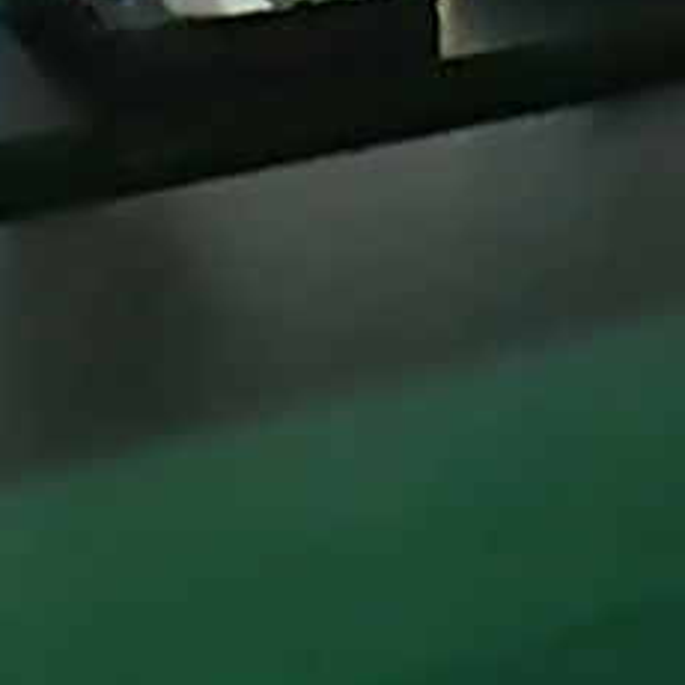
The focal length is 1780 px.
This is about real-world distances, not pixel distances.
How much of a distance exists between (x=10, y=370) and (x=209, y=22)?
1.930ft

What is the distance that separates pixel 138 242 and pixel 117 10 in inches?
21.37

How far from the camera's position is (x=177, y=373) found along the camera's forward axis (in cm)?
131.3

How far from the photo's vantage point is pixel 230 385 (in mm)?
1325

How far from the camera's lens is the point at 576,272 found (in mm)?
1345

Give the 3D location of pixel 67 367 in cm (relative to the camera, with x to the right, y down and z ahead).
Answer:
(-19.6, 1.8, 127.6)

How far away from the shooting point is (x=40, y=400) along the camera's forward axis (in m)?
1.281

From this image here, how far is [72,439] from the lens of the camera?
1285mm

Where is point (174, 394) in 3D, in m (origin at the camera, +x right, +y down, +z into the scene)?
(-0.123, 0.038, 1.313)

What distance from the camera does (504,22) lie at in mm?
1287

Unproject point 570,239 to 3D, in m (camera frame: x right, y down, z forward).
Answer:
(0.173, -0.078, 1.342)

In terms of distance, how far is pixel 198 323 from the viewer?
130.1 centimetres

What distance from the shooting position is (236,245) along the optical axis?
128.9 centimetres

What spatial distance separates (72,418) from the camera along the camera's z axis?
1.299 m
